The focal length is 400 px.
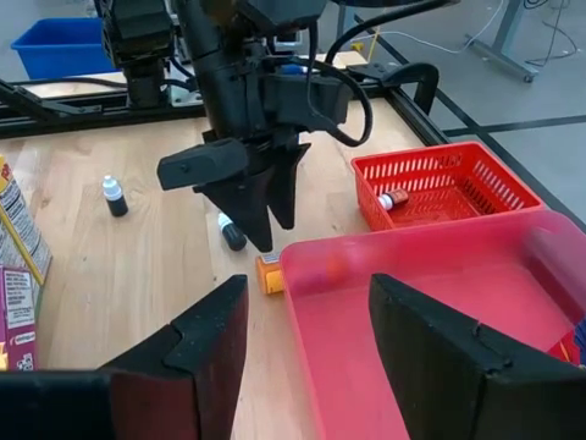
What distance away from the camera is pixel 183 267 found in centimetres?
37.9

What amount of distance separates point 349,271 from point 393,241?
4.6cm

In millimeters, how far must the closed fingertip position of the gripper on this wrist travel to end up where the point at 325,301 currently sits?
254

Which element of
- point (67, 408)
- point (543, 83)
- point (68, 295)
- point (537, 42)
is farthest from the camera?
point (537, 42)

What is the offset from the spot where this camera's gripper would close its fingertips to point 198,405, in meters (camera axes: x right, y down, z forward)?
(-0.018, 0.009, -0.050)

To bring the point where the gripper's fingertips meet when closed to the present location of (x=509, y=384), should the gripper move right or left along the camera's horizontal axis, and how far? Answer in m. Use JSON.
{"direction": "right", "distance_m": 0.026}

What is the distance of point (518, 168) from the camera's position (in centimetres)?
193.1

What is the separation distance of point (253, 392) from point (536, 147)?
7.317ft

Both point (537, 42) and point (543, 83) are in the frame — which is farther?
point (537, 42)

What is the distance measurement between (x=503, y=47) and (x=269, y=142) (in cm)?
304.7

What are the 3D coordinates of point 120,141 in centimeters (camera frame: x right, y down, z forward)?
(-23.9, -10.9, 53.1)

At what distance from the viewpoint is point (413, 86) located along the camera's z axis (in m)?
0.654

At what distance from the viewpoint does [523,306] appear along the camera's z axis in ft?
1.182

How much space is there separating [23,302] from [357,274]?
260 millimetres

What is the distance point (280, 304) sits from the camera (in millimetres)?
354

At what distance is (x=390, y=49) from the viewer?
9.657 ft

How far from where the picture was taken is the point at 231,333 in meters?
0.080

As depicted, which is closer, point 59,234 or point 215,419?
point 215,419

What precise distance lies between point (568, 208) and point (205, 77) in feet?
6.224

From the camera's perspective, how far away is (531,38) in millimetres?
3069

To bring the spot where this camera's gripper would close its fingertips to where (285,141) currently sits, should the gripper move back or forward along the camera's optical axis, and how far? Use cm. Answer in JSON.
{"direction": "forward", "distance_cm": 20.2}

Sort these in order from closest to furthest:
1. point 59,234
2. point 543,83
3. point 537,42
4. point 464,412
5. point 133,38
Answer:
1. point 464,412
2. point 59,234
3. point 133,38
4. point 543,83
5. point 537,42

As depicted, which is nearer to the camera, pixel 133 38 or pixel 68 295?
pixel 68 295

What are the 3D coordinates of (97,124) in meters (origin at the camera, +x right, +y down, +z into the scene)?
(-0.281, -0.138, 0.549)

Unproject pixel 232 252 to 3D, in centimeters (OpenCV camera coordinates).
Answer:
(-6.1, 3.3, 39.6)

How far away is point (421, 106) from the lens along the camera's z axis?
0.659 metres

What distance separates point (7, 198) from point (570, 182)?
85.26 inches
